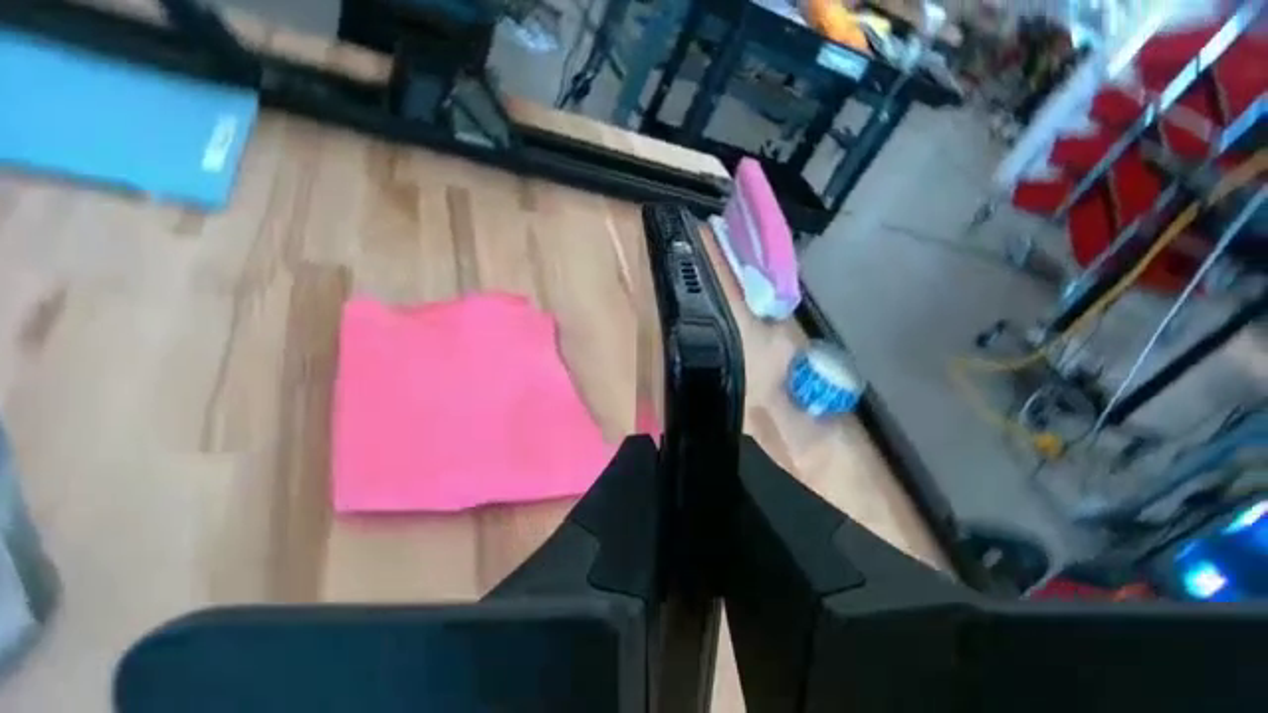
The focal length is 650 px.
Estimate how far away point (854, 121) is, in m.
3.199
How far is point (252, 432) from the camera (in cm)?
32.5
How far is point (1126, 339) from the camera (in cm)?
292.2
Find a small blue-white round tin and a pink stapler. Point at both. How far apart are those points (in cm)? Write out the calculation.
Small blue-white round tin: at (825, 387), depth: about 52.4 cm
Pink stapler: at (749, 226), depth: about 65.5 cm
Gap in the image plane: about 16.0 cm
Depth gap = 65.5 - 52.4 = 13.1 cm
Straight-line distance = sqrt(gap in the image plane^2 + depth gap^2) = sqrt(16.0^2 + 13.1^2) = 20.7 cm
